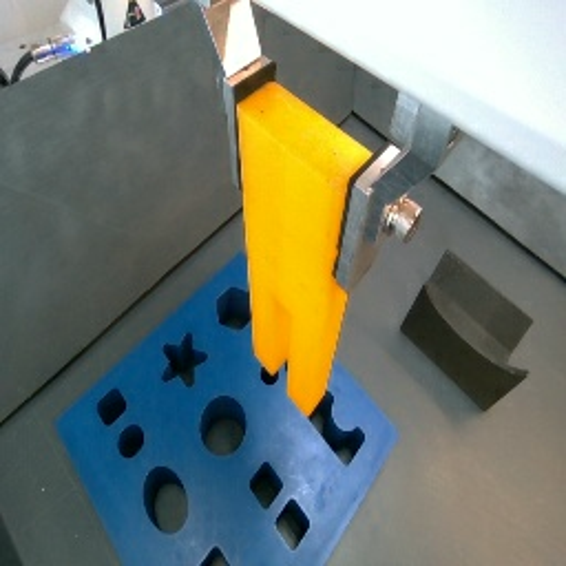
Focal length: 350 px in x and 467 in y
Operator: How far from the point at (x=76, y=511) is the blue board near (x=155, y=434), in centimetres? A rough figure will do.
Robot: 10 cm
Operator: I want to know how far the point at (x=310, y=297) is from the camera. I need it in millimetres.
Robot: 156 mm
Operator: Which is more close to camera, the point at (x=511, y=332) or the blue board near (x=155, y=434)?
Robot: the blue board near (x=155, y=434)
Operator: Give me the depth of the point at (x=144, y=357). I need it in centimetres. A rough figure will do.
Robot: 34 cm
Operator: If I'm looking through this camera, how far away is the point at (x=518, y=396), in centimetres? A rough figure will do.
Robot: 41 cm
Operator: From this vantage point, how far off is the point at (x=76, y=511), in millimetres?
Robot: 322 mm
